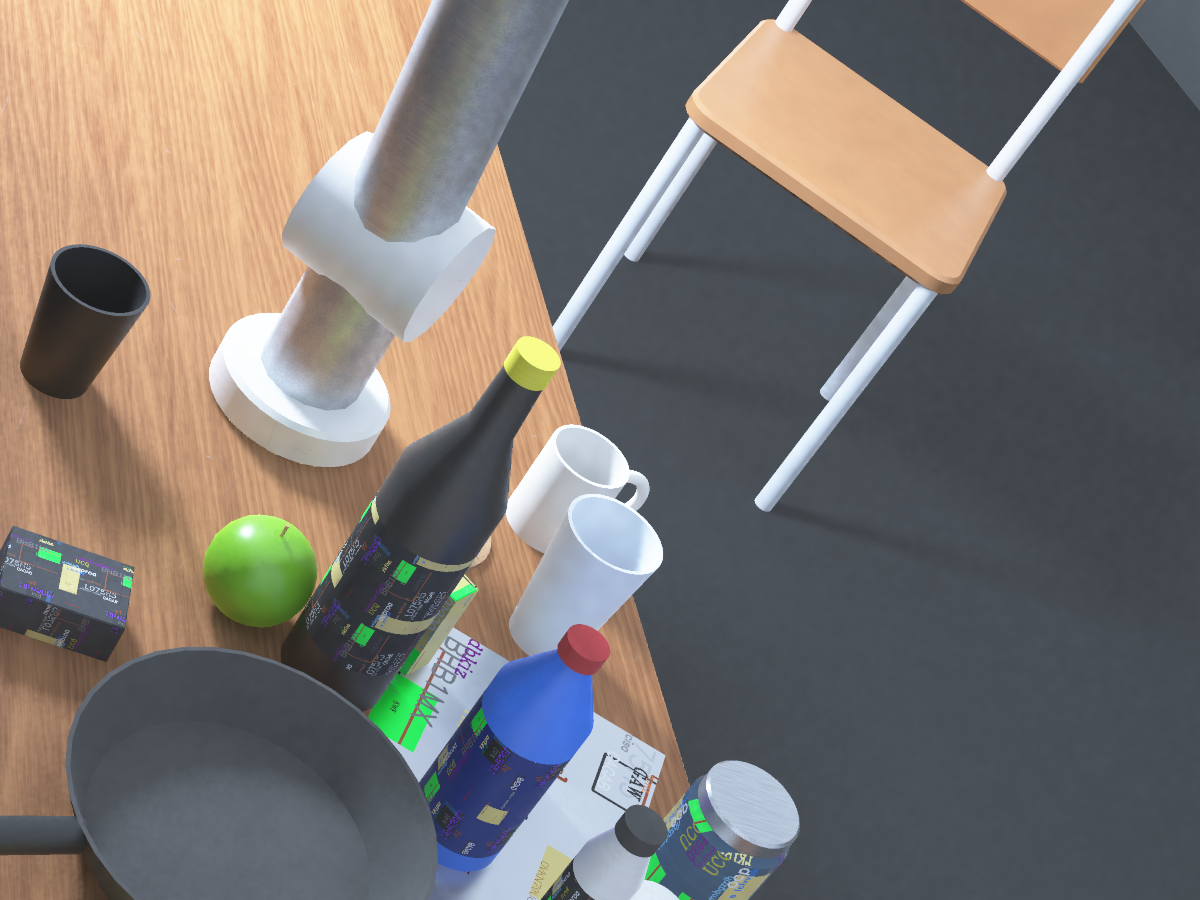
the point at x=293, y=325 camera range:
1.7 m
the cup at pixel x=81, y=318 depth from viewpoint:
1.6 m
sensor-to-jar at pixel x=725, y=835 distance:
1.5 m
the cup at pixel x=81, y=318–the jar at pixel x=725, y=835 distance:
0.6 m
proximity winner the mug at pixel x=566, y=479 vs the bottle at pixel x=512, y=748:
the bottle
